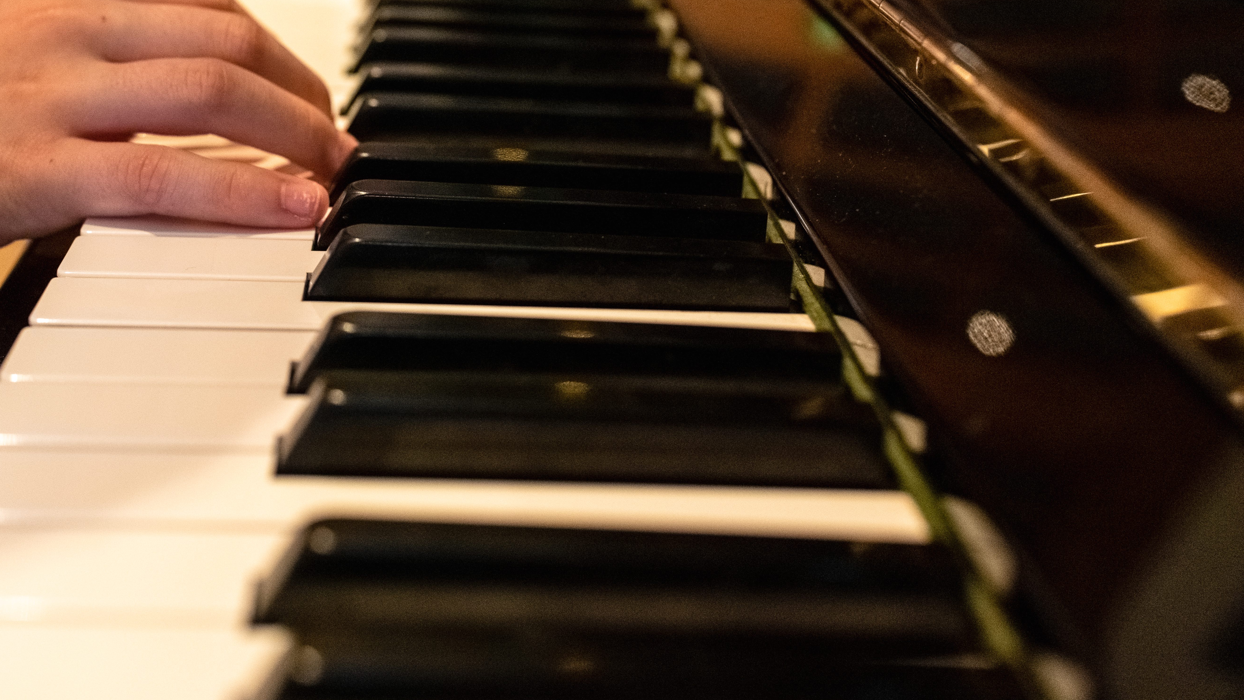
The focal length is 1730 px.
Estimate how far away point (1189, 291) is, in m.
0.247
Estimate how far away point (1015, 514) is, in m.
0.250
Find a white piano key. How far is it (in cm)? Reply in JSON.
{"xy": [365, 496], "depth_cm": 25.6}
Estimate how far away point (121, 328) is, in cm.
29.9
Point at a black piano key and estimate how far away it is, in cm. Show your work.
Position in the image: (621, 583)
Endpoints: (270, 574), (962, 598)
Apparent span = sqrt((962 - 270)**2 + (598 - 574)**2) = 692 px
Actual span ~ 9.7 cm
Depth = focal length * actual span / apparent span = 1730 * 9.7 / 692 = 24.2 cm
